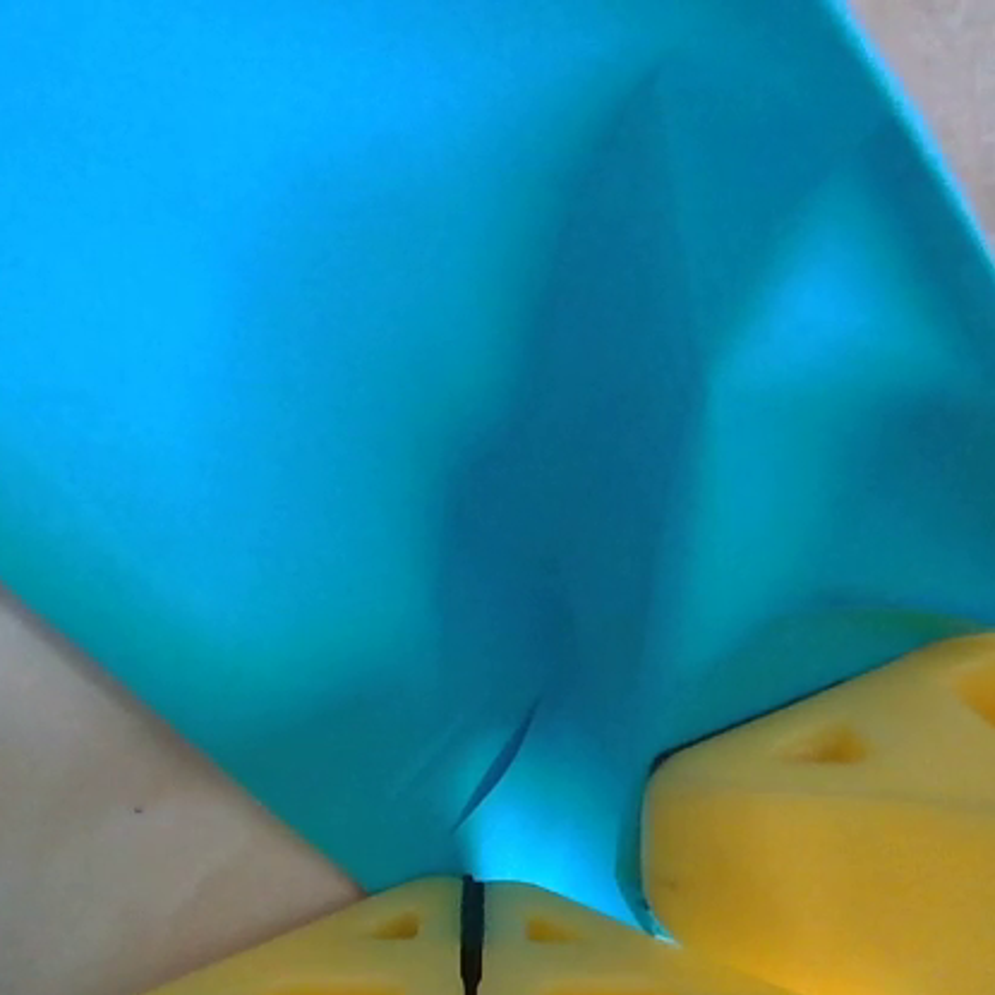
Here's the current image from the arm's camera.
- What's the straight-line gap from fingertip to the paper at x=315, y=360?
- 5.7 centimetres
